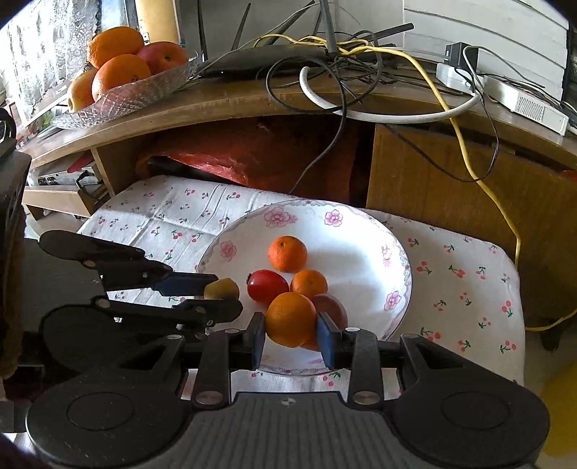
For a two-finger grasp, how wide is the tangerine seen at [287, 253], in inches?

1.4 inches

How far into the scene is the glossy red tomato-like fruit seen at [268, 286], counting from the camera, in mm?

213 millimeters

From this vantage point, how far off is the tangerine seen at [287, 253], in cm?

23.3 centimeters

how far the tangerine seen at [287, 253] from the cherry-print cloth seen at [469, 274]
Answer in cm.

18.1 centimeters

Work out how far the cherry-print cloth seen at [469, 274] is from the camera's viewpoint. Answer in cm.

22.2 centimeters

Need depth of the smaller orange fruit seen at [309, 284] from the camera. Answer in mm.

209 millimeters

